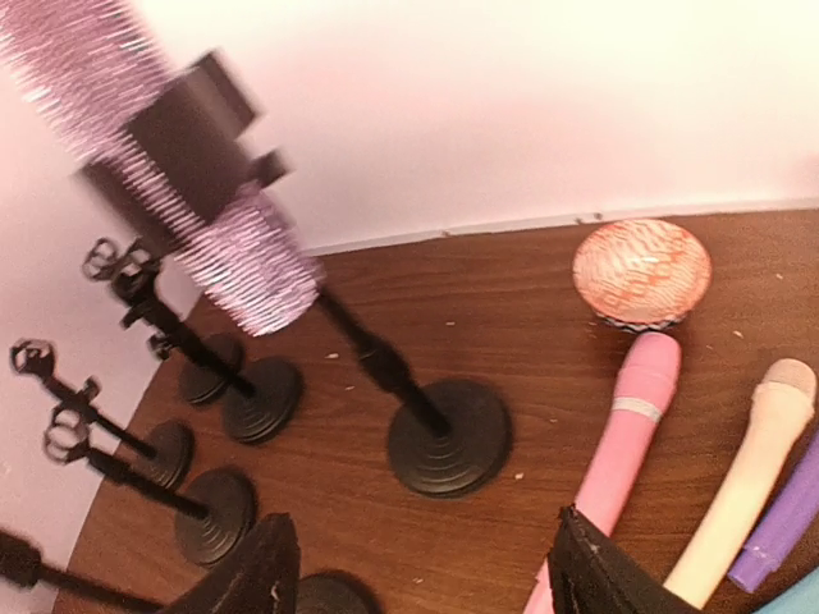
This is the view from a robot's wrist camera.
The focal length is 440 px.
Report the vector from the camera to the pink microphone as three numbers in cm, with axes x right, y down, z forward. (16.5, 5.5, 27.8)
